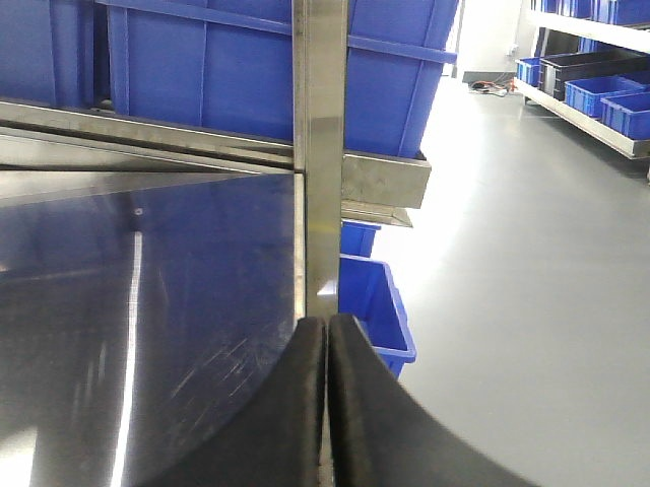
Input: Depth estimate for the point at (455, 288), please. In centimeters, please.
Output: Roughly 182.9 centimeters
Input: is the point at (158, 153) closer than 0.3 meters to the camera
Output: No
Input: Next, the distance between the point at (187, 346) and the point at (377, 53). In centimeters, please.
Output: Roughly 48.7 centimeters
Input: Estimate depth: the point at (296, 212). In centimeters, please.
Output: Roughly 54.5 centimeters
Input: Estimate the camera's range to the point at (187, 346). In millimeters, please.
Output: Roughly 345 millimeters
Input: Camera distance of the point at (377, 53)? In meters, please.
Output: Roughly 0.677 meters
